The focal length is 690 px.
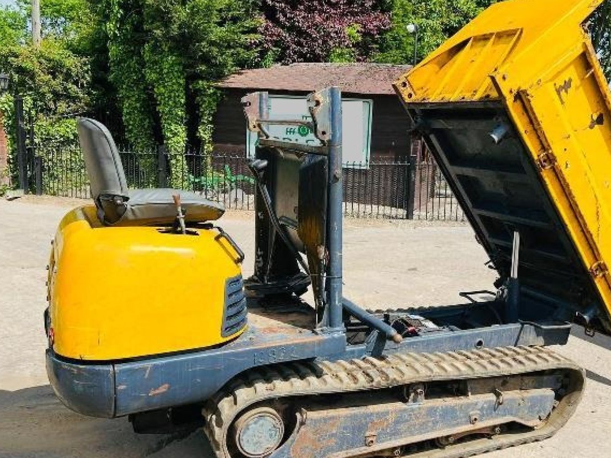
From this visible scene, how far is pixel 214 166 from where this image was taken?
16.9m

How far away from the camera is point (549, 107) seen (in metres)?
3.87

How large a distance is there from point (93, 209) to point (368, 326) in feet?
5.99

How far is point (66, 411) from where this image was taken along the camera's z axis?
16.3ft

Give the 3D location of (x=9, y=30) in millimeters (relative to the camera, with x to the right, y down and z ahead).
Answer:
(-27276, -18328, 65556)

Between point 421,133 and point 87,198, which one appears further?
point 87,198

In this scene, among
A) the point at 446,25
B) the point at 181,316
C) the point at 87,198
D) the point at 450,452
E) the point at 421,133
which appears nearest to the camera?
the point at 181,316

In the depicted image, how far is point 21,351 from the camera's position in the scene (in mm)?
6194

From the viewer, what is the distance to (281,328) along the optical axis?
4.07 metres

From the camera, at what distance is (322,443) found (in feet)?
12.4

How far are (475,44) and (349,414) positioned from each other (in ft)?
8.13

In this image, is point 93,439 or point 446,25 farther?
point 446,25

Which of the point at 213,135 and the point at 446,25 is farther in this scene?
the point at 446,25

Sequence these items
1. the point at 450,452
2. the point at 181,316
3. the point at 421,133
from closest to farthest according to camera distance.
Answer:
the point at 181,316 → the point at 450,452 → the point at 421,133

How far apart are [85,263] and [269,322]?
4.35 ft

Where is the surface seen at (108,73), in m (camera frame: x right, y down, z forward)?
(-4.84, -3.85, 17.40)

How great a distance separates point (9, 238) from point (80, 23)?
10.0 m

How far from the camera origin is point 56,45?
57.2 ft

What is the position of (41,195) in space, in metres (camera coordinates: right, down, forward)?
(-5.72, -0.73, 15.38)

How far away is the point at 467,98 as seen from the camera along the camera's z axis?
13.4 ft

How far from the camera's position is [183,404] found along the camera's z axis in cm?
354

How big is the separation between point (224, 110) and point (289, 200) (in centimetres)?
1291

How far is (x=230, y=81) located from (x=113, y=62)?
2.87 m
